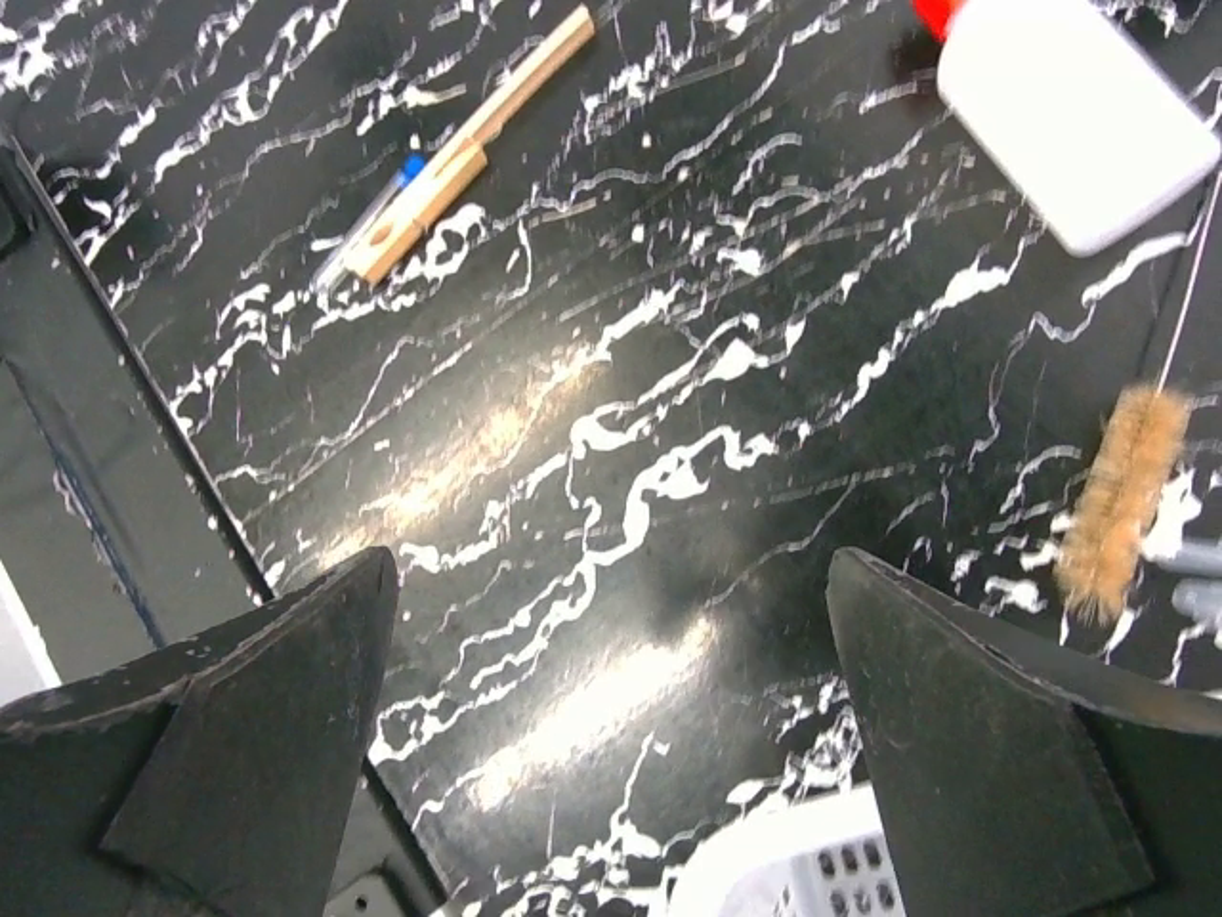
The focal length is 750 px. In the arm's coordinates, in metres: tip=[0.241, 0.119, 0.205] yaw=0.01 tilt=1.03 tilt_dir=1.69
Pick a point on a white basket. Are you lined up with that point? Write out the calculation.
White basket: pixel (770, 858)
Going straight down, the gripper lands at: (693, 571)
Error right in the image ≈ 0.030 m
Error up in the image ≈ -0.085 m
Image right, in the arm's axes = (cos(yaw), sin(yaw)) = (cos(0.01), sin(0.01)) = (1.000, 0.010)
Image up, in the arm's axes = (-sin(yaw), cos(yaw)) = (-0.010, 1.000)
Move = error right × image right + error up × image up = 0.030 × (1.000, 0.010) + (-0.085) × (-0.010, 1.000) = (0.031, -0.085) m
New position = tip + move = (0.241, 0.119) + (0.031, -0.085) = (0.272, 0.034) m
Length of the move = √(0.031² + (-0.085)²) = 0.090 m
Lined up (within 0.02 m)? 0.090 ≥ 0.02, so no
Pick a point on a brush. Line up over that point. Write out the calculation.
Brush: pixel (1142, 438)
Going straight down, the gripper lands at: (693, 571)
Error right in the image ≈ 0.182 m
Error up in the image ≈ 0.050 m
Image right, in the arm's axes = (cos(yaw), sin(yaw)) = (cos(0.01), sin(0.01)) = (1.000, 0.010)
Image up, in the arm's axes = (-sin(yaw), cos(yaw)) = (-0.010, 1.000)
Move = error right × image right + error up × image up = 0.182 × (1.000, 0.010) + 0.050 × (-0.010, 1.000) = (0.181, 0.052) m
New position = tip + move = (0.241, 0.119) + (0.181, 0.052) = (0.422, 0.171) m
Length of the move = √(0.181² + 0.052²) = 0.188 m
Lined up already (within 0.02 m)? 0.188 ≥ 0.02, so no
